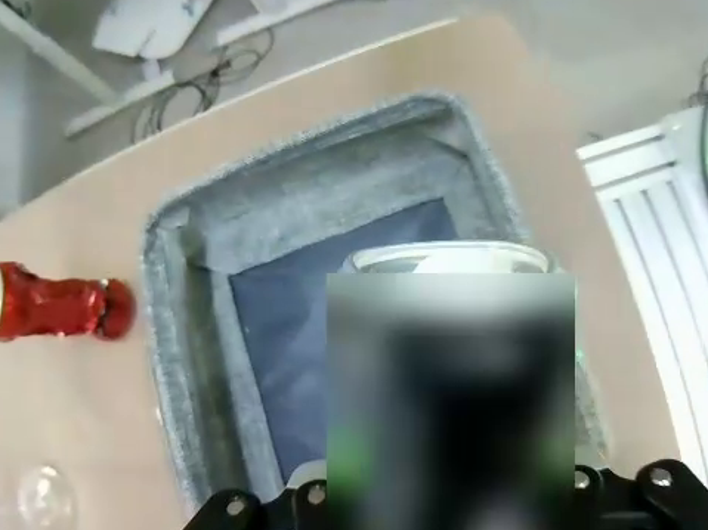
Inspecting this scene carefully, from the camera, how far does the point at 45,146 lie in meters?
1.551

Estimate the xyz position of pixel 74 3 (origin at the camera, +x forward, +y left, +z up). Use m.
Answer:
(1.708, 1.075, 1.022)

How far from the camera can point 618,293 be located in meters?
0.319

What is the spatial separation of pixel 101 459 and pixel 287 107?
32.3cm

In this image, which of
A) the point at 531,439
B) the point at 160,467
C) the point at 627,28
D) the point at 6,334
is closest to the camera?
the point at 531,439

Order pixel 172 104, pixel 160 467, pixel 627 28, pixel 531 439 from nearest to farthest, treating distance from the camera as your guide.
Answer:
pixel 531 439
pixel 160 467
pixel 627 28
pixel 172 104

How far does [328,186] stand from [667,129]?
1.153ft

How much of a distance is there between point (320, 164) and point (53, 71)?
1.785 metres

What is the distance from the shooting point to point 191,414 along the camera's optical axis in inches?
11.67

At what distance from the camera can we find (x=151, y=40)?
148.1 centimetres

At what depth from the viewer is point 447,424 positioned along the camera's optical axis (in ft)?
0.271

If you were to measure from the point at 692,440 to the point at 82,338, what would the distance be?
54.4 centimetres

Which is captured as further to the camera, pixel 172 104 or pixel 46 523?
pixel 172 104

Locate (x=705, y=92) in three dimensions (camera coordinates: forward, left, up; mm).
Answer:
(1105, -891, 445)

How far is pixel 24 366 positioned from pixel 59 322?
13.1 cm

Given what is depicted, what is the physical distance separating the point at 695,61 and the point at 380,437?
1.480 meters

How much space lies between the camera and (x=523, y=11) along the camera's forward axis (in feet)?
4.178

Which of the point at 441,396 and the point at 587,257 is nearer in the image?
the point at 441,396

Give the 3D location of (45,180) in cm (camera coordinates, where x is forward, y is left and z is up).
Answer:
(151.5, 99.2, 27.8)

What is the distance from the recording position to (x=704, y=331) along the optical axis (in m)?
0.415

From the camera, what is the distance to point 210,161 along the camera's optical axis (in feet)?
1.370

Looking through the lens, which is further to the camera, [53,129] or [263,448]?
[53,129]

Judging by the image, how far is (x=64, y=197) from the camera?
0.452 metres
